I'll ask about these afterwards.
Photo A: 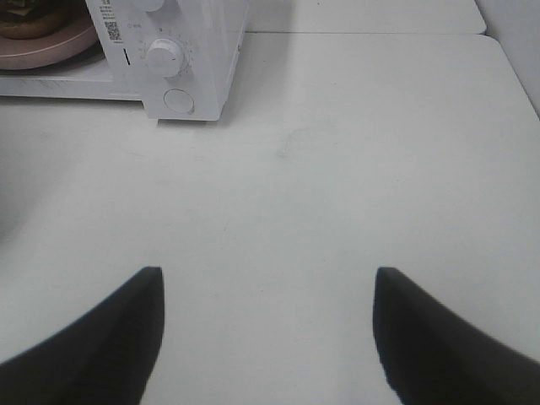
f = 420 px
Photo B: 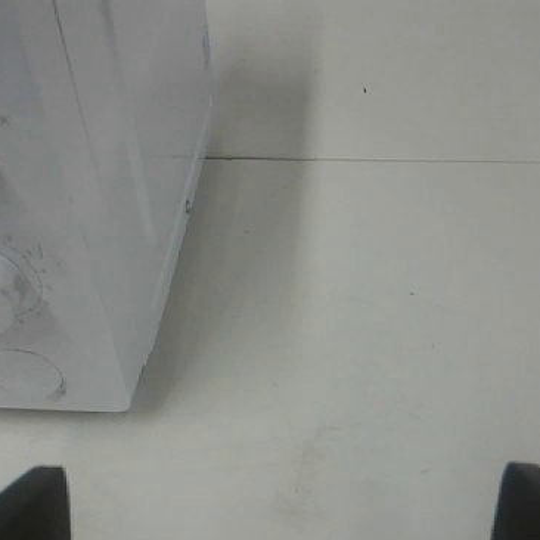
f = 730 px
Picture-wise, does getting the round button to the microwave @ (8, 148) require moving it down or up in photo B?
up

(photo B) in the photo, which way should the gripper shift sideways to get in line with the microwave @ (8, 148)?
left

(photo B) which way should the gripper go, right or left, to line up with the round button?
left

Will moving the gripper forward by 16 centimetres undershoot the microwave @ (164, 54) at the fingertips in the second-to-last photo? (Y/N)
Y

